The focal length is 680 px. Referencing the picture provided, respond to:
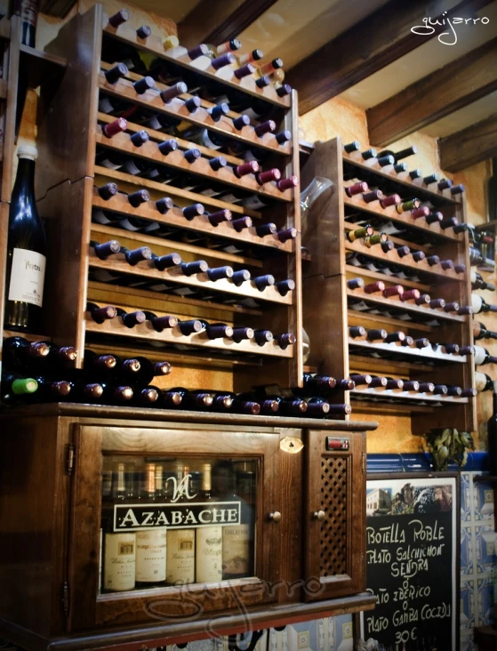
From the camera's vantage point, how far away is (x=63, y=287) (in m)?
2.01

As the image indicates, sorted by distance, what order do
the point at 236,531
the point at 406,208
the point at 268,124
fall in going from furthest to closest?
1. the point at 406,208
2. the point at 268,124
3. the point at 236,531

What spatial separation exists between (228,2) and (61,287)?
127 centimetres

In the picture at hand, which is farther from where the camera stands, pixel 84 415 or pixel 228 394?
pixel 228 394

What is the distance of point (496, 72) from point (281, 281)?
1492 millimetres

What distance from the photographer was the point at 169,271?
84.5 inches

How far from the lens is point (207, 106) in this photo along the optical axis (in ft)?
8.13

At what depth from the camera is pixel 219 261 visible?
8.89 ft

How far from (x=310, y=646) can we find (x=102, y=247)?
74.2 inches

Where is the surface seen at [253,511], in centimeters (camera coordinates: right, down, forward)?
(2, 55, 203)

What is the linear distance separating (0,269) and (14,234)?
321 millimetres

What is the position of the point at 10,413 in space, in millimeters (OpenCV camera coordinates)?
(-641, 236, 1842)

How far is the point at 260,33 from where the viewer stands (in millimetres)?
2879

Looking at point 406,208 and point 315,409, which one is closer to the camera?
point 315,409

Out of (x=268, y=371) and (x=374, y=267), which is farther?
(x=374, y=267)

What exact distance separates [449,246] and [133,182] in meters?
1.80

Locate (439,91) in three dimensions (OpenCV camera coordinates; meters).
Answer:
(0.90, -1.10, 3.21)

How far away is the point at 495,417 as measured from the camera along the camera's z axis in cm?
368

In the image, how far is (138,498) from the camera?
1.83 meters

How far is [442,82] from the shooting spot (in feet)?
10.5

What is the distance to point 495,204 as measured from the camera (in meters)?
4.02

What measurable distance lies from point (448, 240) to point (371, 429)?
1.34 m

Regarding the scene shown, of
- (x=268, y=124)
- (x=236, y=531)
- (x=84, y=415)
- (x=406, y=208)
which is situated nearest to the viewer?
(x=84, y=415)
